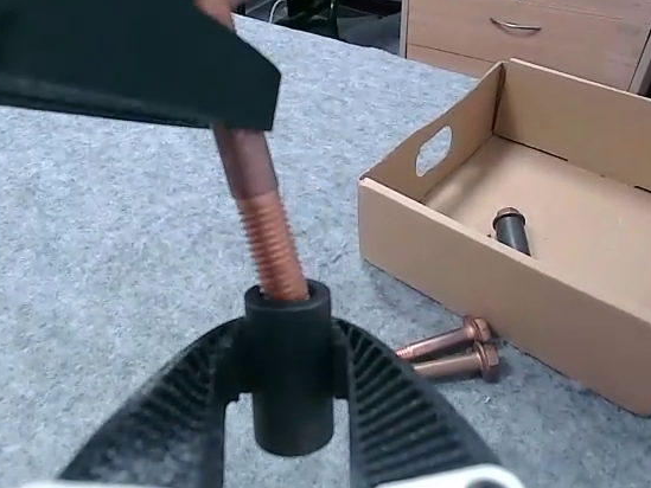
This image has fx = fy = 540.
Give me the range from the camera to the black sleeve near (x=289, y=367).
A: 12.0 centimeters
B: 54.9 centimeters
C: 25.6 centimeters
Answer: A
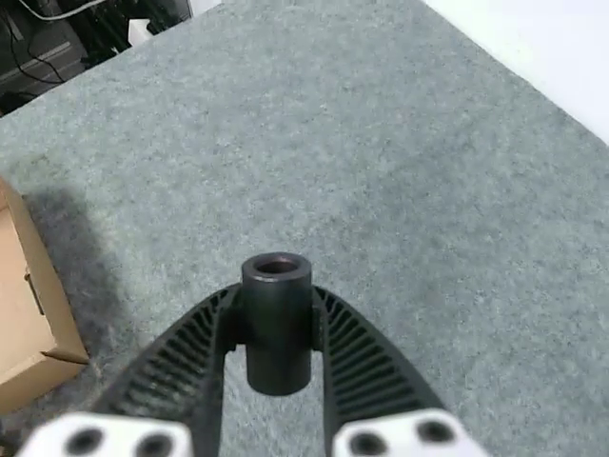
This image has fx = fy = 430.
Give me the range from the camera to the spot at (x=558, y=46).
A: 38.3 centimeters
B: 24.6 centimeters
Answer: A
